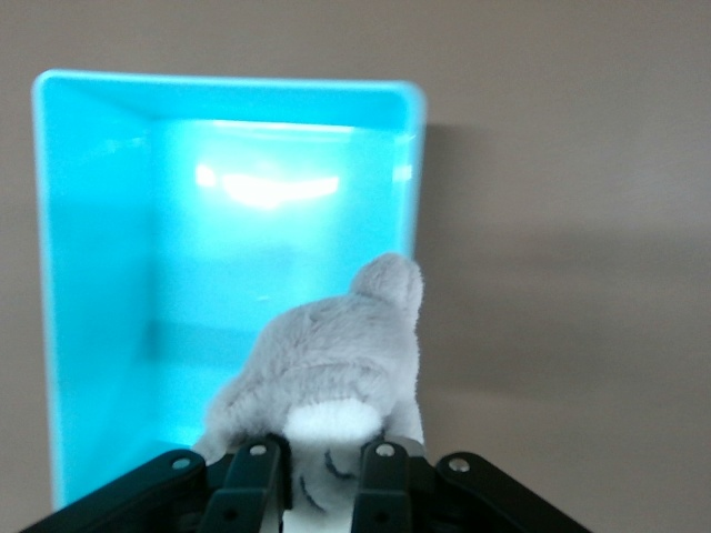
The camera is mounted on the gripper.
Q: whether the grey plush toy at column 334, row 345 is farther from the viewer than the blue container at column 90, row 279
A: No.
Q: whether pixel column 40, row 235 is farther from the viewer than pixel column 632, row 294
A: Yes.
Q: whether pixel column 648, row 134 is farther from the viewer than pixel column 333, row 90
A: Yes.
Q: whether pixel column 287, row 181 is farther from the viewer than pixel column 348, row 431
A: Yes.
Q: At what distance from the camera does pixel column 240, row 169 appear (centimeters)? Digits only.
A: 35.9
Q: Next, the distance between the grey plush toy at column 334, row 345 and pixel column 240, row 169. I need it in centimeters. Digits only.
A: 25.6
